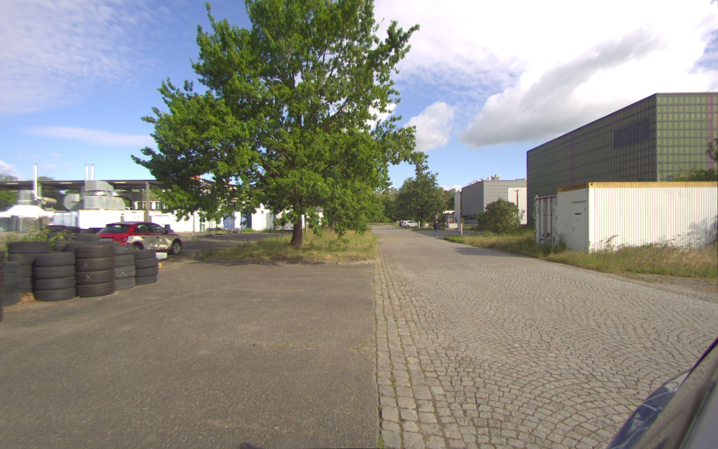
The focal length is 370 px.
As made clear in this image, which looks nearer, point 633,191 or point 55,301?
point 55,301

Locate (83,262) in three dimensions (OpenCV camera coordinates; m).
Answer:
(-5.44, 0.81, 7.47)

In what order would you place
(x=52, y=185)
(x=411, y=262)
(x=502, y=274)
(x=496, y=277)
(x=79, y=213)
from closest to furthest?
1. (x=496, y=277)
2. (x=502, y=274)
3. (x=411, y=262)
4. (x=79, y=213)
5. (x=52, y=185)

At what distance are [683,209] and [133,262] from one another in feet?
58.9

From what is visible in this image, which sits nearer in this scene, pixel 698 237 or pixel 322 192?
pixel 322 192

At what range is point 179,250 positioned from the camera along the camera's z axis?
744 inches

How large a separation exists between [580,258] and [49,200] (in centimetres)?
6513

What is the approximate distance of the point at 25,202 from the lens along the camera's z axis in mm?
52210

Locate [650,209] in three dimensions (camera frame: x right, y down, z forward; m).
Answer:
(10.92, -0.38, 13.68)

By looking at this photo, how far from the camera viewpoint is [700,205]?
1356 centimetres

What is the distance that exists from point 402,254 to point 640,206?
9.14 m

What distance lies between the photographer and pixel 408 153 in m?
14.9

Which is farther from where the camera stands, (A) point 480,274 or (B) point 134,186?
(B) point 134,186

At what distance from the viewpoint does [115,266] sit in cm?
819

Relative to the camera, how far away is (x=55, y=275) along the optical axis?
7.07 m

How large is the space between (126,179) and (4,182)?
58.0 ft

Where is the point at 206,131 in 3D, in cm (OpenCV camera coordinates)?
(-466, -269, 1168)

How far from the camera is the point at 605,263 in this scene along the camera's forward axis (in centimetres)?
1126

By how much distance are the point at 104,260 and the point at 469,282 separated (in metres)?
8.09

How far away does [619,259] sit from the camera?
11.7 metres

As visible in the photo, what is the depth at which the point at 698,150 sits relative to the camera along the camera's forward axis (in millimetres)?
27066

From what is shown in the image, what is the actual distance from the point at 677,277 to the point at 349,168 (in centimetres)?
1255

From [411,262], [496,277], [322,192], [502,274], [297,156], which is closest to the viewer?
[496,277]
